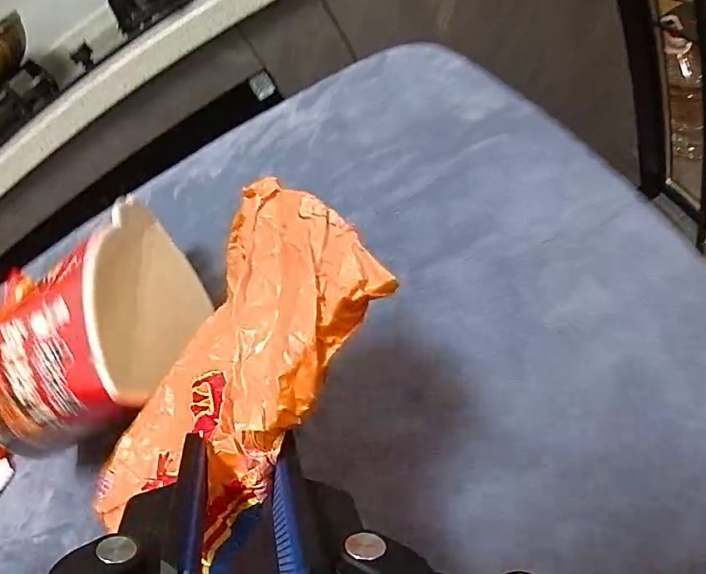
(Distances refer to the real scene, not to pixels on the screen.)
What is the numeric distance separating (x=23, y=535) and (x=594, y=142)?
1.058 meters

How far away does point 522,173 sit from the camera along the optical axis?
0.259 metres

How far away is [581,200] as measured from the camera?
23.3 cm

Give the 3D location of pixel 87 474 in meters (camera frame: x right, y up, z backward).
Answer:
(-0.138, -0.100, -0.235)

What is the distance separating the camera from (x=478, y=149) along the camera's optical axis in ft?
0.933

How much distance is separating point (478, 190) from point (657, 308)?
0.373ft

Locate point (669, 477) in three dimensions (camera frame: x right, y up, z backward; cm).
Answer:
(11.2, -6.0, -14.3)

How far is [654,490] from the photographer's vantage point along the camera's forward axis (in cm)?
14.3

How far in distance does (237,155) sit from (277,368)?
0.323m

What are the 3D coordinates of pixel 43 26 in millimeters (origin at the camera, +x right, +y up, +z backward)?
(-682, 638, -940)

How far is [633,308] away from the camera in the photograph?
7.41 inches

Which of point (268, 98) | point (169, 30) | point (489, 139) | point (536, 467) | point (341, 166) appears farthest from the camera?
point (268, 98)

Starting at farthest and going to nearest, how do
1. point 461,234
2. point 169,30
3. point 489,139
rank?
point 169,30, point 489,139, point 461,234

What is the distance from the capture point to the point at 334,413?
21.0 cm

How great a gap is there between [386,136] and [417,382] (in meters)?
0.182

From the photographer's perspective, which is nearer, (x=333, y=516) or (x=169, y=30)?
(x=333, y=516)

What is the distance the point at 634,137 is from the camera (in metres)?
0.946

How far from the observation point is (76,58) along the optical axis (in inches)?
26.34

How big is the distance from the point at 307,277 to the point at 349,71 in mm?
357

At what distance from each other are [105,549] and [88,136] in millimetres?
702

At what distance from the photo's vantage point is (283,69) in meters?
0.673

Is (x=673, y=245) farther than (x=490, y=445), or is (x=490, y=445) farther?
(x=673, y=245)

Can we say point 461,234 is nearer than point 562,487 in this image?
No
